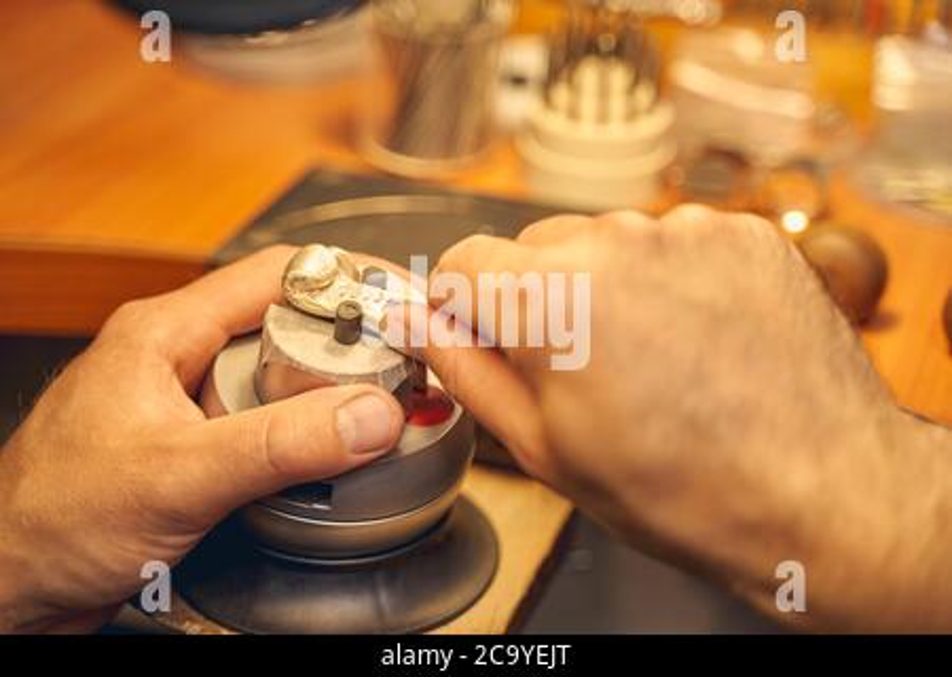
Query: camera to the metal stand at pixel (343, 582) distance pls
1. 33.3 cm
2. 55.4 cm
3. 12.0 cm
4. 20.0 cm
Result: 2
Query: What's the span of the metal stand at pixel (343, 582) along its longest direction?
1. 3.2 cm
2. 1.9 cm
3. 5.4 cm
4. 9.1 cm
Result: 4
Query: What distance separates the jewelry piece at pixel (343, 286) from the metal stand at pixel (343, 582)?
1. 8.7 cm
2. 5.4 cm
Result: 1
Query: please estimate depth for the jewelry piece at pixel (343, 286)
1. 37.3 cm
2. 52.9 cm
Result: 2
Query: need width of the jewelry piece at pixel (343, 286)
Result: 1.8 cm
